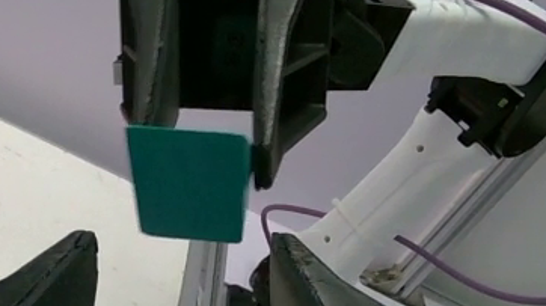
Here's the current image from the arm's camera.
**how far is the hand from the larger teal block at the finger tips**
It measures 2.6 centimetres.

